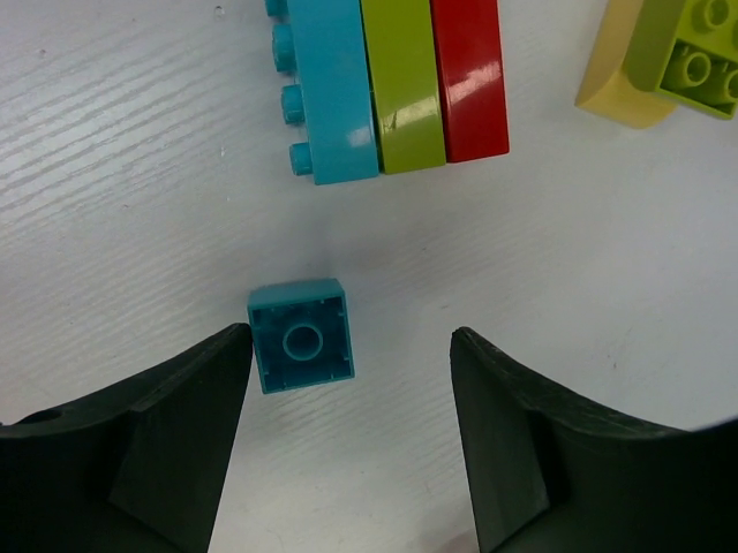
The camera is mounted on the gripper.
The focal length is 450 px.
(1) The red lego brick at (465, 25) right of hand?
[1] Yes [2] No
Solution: 1
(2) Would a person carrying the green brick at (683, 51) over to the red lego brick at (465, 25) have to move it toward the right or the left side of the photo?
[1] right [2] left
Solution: 2
